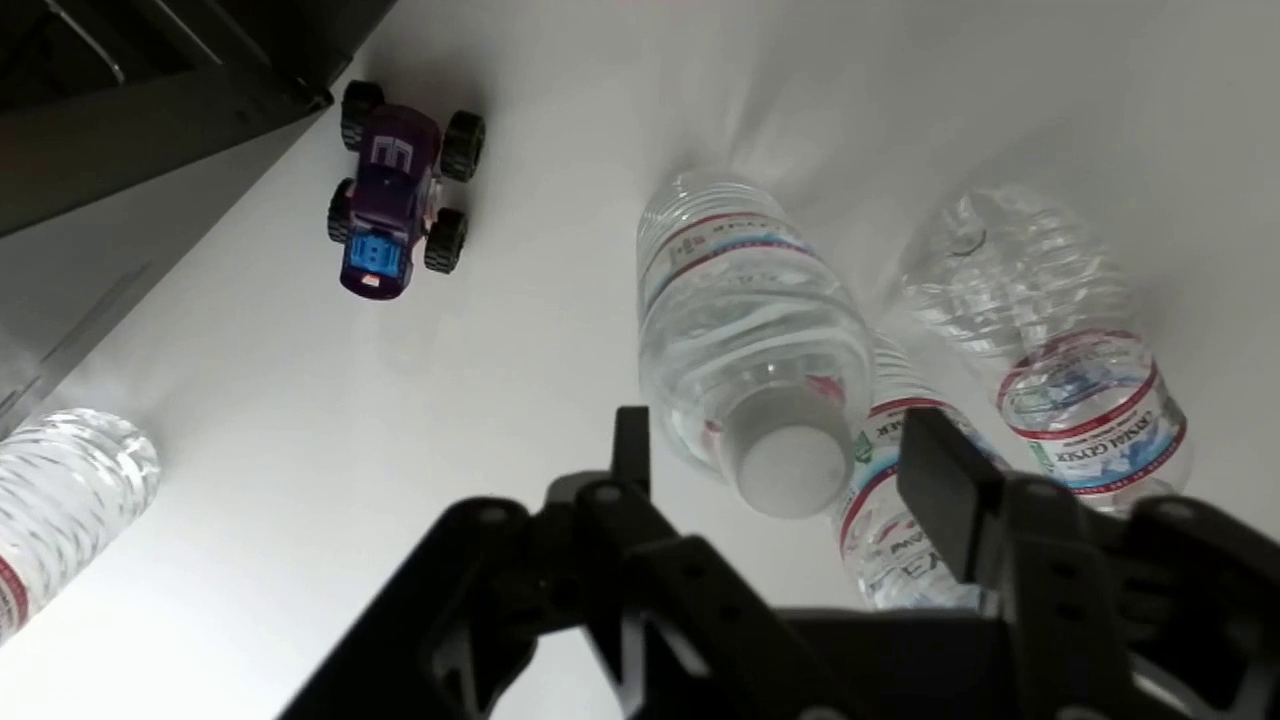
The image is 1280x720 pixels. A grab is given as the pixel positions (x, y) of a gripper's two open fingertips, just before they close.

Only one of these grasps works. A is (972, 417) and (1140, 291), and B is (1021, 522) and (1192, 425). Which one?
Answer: A

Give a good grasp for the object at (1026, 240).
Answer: [[966, 415], [1145, 293]]

